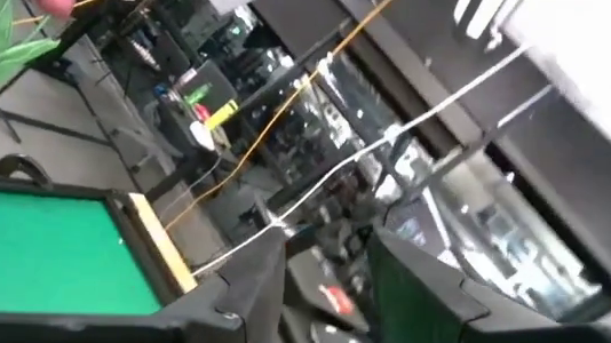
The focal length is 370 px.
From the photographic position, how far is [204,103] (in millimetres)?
2608

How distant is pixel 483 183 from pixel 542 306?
1.18 metres

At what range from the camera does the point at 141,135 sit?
346.0 cm

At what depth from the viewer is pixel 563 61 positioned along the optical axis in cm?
311.1

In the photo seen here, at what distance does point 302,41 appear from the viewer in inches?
144.26

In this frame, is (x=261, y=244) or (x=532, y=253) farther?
(x=532, y=253)

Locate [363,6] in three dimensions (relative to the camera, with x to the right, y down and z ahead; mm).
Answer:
(542, -1563, 3589)

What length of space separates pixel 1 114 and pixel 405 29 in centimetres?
322.6

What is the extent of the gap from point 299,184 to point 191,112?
4.406 feet

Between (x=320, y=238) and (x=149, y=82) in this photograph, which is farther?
(x=149, y=82)

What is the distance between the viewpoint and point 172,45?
2.53 meters

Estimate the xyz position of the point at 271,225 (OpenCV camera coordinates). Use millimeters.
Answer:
(-115, 184, 1243)

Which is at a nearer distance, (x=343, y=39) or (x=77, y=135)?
(x=77, y=135)

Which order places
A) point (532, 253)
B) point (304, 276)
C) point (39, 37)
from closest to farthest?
point (39, 37)
point (304, 276)
point (532, 253)

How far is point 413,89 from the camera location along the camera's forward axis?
3.52 m

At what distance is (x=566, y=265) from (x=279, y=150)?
2782 mm

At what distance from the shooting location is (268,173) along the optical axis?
3828mm

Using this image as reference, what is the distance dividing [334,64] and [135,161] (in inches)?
81.96

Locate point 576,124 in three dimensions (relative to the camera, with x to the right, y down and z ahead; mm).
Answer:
(2248, -392, 3203)

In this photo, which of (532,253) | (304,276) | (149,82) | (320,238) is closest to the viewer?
(320,238)

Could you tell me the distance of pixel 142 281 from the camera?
696 mm

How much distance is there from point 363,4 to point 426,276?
390.0 centimetres

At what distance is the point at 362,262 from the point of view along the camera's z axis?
66.0 cm
